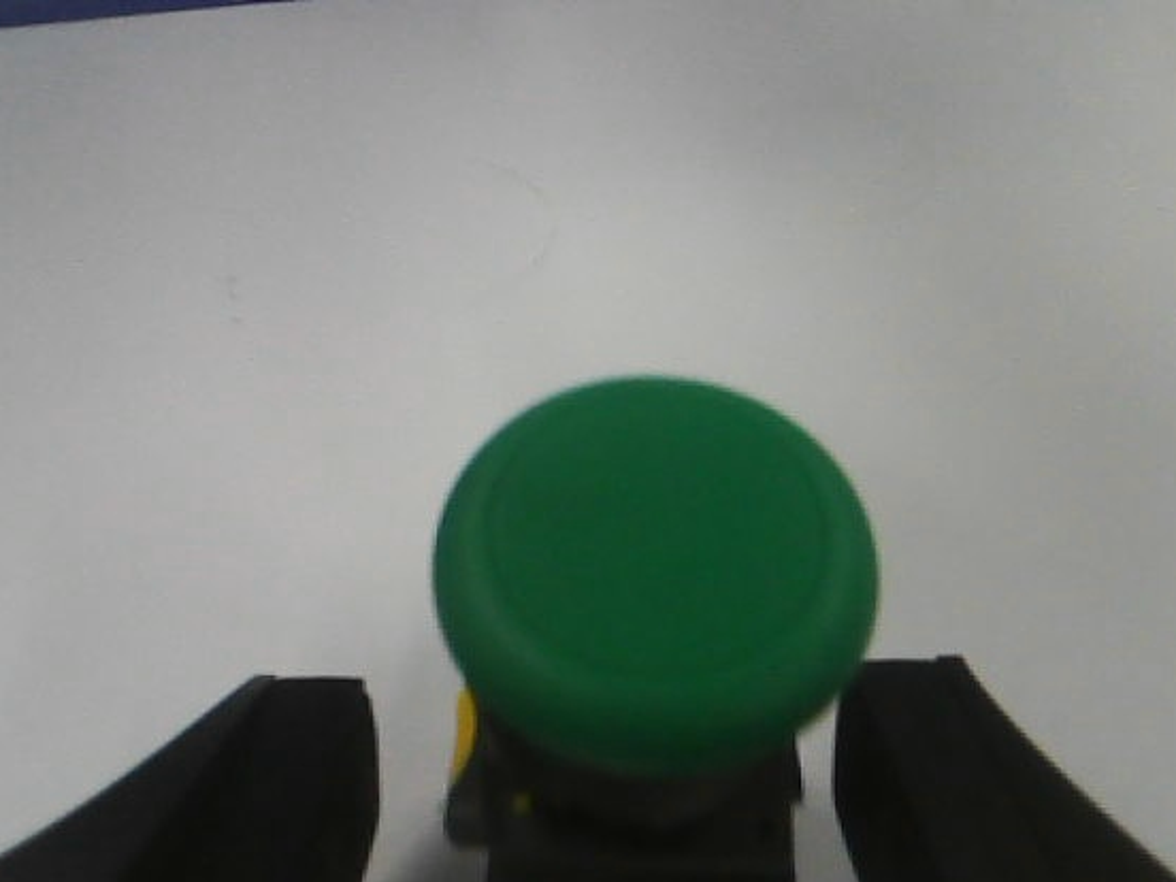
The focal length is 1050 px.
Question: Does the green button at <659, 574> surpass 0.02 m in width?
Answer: Yes

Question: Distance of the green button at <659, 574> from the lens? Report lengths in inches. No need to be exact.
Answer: 3 in

